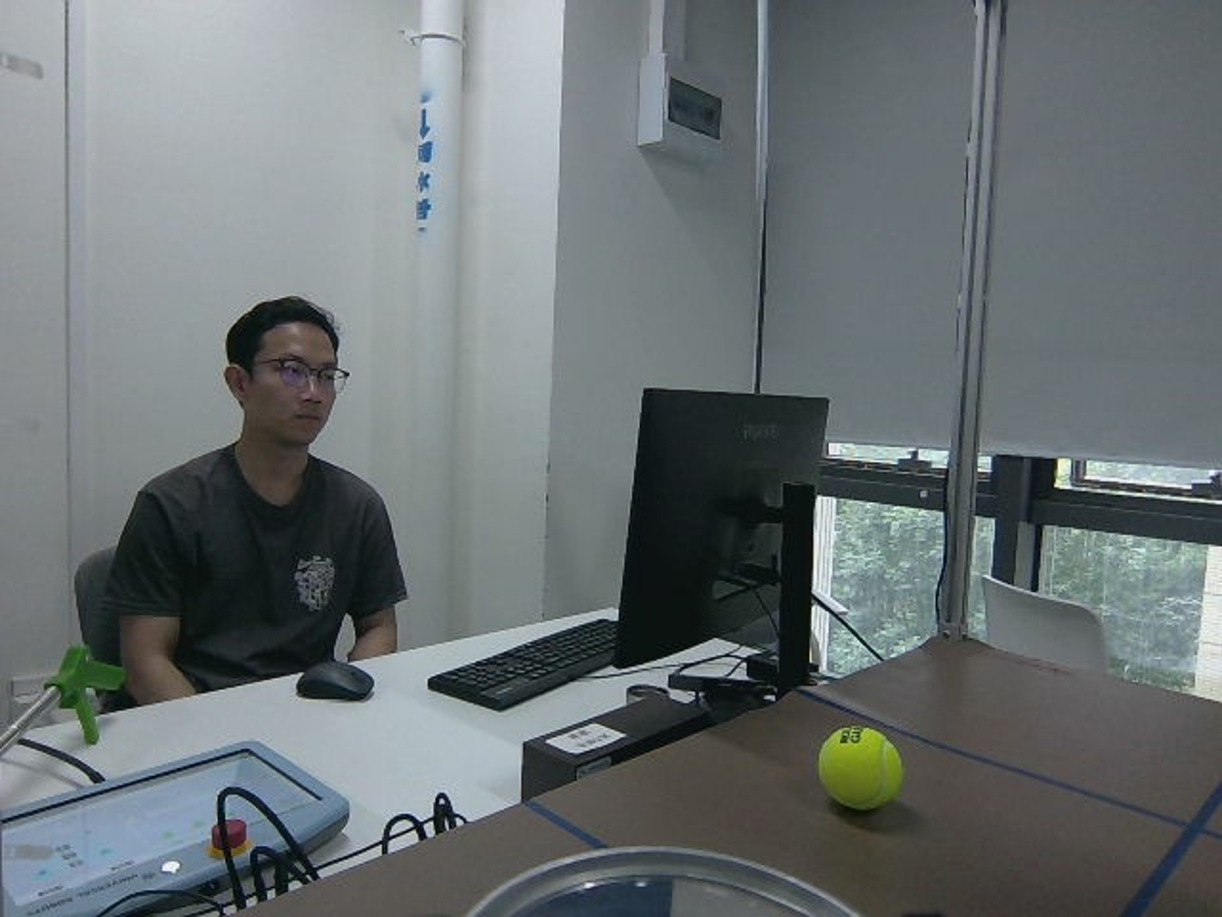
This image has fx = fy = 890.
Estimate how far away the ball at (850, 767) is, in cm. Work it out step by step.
True size ≈ 6.9 cm
Edge pixels: (818, 767), (902, 767)
Size in pixels = 902 - 818 = 84 px
Depth = focal length * true size / size in pixels = 890 * 6.9 / 84 = 73.1 cm
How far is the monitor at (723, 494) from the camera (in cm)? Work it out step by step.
True size ≈ 31.1 cm
Edge pixels: (713, 637), (731, 394)
Size in pixels = sqrt((731 - 713)^2 + (637 - 394)^2) = 244 px
Depth = focal length * true size / size in pixels = 890 * 31.1 / 244 = 113.4 cm
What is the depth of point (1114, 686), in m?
1.093
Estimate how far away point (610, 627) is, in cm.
155.9
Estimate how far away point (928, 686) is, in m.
1.064
